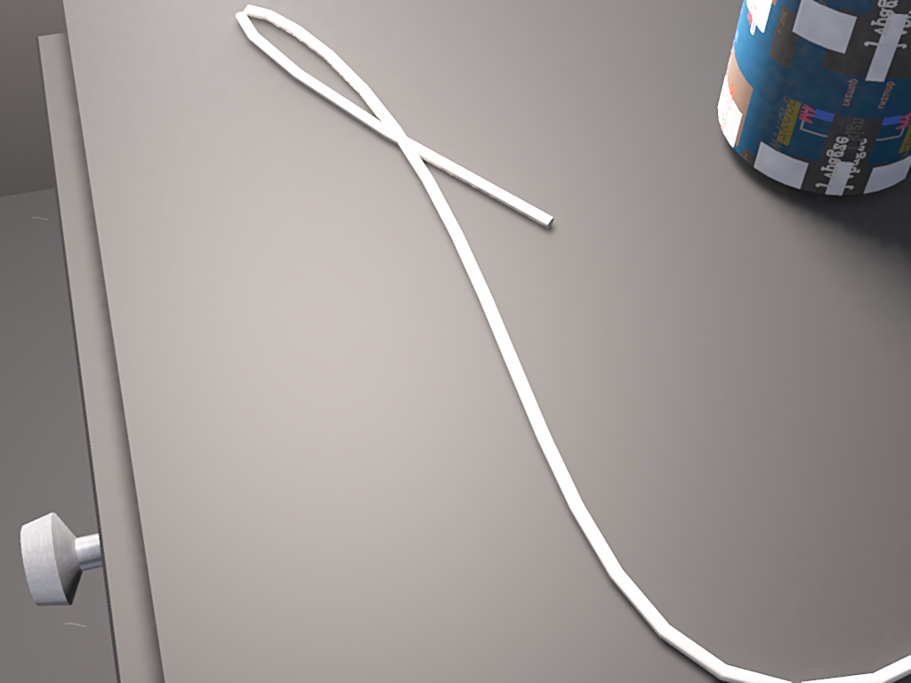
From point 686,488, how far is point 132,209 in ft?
0.563

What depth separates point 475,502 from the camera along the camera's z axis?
0.309m

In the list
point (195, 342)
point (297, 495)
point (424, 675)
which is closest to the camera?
point (424, 675)

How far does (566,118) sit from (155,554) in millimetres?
181

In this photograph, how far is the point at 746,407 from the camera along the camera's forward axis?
32.7 cm

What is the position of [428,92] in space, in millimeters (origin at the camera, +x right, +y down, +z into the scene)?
(-8, -76, 397)

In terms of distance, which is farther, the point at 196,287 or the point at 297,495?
the point at 196,287

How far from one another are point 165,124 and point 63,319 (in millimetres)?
728

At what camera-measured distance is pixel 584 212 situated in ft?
1.205

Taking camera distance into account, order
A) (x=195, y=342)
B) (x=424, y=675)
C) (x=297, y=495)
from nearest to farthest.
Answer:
1. (x=424, y=675)
2. (x=297, y=495)
3. (x=195, y=342)

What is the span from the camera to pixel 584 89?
39.9cm

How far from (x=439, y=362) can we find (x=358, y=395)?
23mm

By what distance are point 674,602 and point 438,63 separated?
0.192 m

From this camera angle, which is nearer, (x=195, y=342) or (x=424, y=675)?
(x=424, y=675)

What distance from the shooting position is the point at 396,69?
1.321 feet

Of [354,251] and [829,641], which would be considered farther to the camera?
[354,251]

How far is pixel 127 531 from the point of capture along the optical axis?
31.8 cm

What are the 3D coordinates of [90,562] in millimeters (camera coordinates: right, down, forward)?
(-107, 65, 380)

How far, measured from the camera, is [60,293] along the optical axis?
3.575ft

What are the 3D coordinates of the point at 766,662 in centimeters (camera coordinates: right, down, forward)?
(6.9, 7.1, 28.5)

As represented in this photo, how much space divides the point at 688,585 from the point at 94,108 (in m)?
0.225

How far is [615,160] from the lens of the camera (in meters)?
0.380

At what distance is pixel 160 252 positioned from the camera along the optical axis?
355mm
